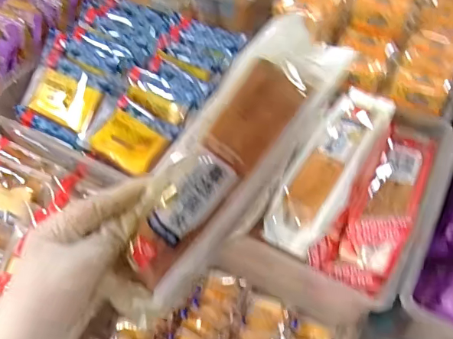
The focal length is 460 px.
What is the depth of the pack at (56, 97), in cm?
69.4
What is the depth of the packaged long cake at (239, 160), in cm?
31.2
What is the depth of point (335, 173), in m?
0.557
